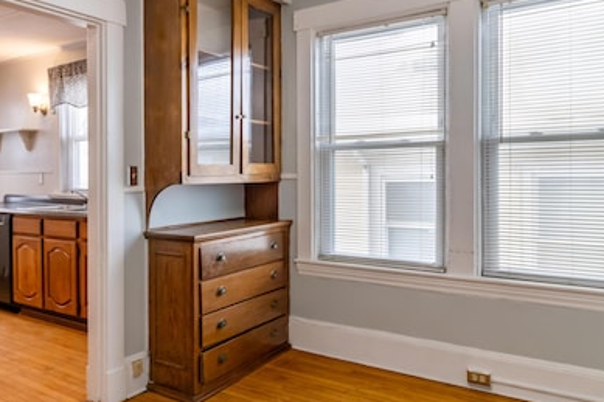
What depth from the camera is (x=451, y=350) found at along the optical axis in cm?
308

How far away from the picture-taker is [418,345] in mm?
3175

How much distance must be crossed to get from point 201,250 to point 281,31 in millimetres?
1664

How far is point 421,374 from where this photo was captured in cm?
316

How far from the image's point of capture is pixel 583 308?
2.75 metres

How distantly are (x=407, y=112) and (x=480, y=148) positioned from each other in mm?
482

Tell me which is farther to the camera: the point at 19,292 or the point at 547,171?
the point at 19,292

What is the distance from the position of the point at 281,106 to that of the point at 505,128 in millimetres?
1418

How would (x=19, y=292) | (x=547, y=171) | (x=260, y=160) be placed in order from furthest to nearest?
(x=19, y=292) > (x=260, y=160) > (x=547, y=171)

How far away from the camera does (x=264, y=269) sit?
3344mm

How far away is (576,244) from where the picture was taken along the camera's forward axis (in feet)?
9.12

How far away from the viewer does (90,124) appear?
8.91ft

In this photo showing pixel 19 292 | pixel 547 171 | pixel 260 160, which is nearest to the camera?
pixel 547 171

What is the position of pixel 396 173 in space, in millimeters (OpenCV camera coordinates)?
(572, -171, 3262)

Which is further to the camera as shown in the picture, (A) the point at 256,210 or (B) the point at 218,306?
(A) the point at 256,210

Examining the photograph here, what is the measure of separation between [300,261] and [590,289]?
5.47ft

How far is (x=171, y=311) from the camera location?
283cm

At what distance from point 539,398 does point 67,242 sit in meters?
3.33

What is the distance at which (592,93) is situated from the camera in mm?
2713

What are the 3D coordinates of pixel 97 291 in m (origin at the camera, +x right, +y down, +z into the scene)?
(-1.09, 0.48, 2.74)

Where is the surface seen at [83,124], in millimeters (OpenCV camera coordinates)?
(-2102, -728, 4906)

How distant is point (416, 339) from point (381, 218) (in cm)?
75

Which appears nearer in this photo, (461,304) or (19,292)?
(461,304)
